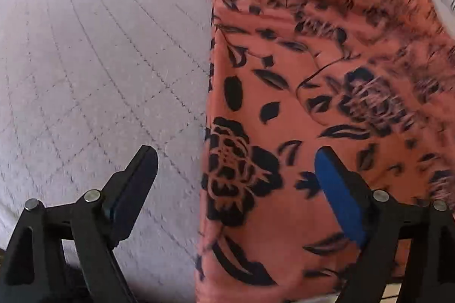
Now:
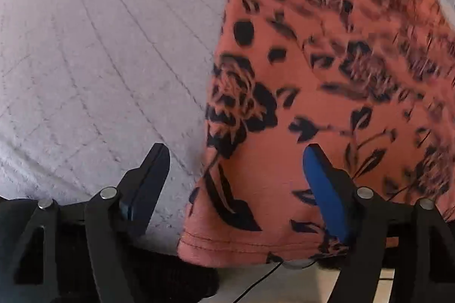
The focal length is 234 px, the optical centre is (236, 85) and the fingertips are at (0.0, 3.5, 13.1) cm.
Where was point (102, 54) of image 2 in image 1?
[81, 122]
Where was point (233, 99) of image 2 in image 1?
[232, 170]
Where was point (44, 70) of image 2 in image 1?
[29, 137]
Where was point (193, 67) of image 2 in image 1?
[176, 136]
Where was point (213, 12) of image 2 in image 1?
[196, 62]
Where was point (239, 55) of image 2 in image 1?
[230, 119]
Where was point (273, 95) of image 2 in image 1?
[274, 154]
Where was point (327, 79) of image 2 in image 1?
[328, 122]
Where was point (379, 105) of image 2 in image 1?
[384, 139]
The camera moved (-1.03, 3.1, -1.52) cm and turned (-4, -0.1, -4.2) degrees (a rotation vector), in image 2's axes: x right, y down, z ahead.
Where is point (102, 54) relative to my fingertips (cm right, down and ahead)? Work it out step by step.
Match in image 1: (81, 122)
Lens distortion: too large to triangulate
Depth ≈ 15.5 cm
Right of the camera ≈ -10.2 cm
Down from the camera ≈ -2.4 cm
From the fingertips = (right, down, depth) - fingertips = (-10.2, -2.4, 15.5) - (0.0, 3.5, 13.1) = (-10.2, -5.9, 2.4) cm
Is that point where the fingertips would close? no
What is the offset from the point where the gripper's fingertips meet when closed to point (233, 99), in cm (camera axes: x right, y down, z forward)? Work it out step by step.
Match in image 1: (232, 170)
Lens distortion: small
Corrected for the turn = (232, 170) rotated by (4, 0.1, 4.2) degrees = (227, 151)
Parallax in y = 151 - 99 = 52 px
Pixels from centre = 151 - 85 = 66 px
Depth = (focal length * move down - pixels from centre * move ahead) / parallax = (234 * 3.1 - 66 * (-1.52)) / 52 = (725.4 - (-100.32)) / 52 = 825.72 / 52 = 15.9 cm
Right of the camera = (x - centre x) * depth / focal length = (233 - 236) * 15.9 / 234 = -0.2 cm
Down from the camera = (y - centre y) * depth / focal length = (99 - 85) * 15.9 / 234 = 1.0 cm
From the fingertips = (right, down, depth) - fingertips = (-0.2, 1.0, 15.9) - (0.0, 3.5, 13.1) = (-0.2, -2.5, 2.8) cm
Is that point where the fingertips would close? no
